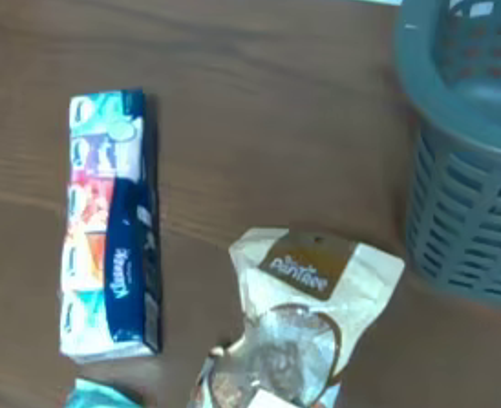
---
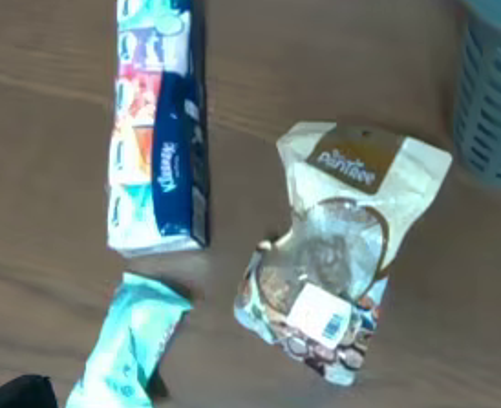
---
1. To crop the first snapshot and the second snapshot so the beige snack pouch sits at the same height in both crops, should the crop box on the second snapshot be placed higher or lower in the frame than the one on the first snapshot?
Higher.
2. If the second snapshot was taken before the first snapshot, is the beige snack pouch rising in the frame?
No.
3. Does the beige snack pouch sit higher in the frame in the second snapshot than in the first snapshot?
Yes.
